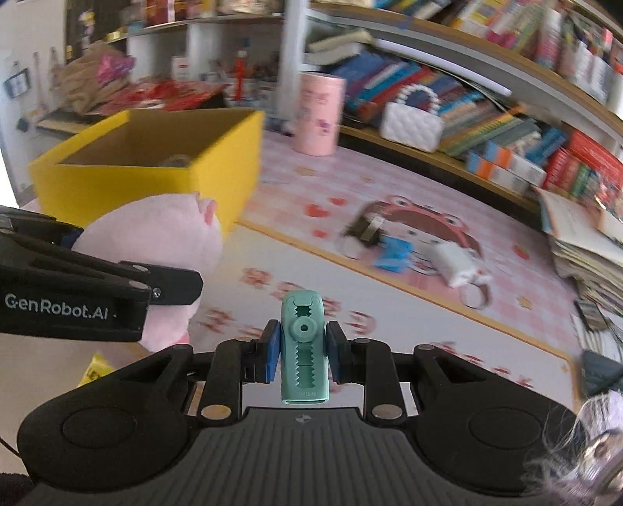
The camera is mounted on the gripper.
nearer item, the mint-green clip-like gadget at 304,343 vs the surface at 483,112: mint-green clip-like gadget at 304,343
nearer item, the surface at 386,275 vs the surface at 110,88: surface at 386,275
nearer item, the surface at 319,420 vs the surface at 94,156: surface at 319,420
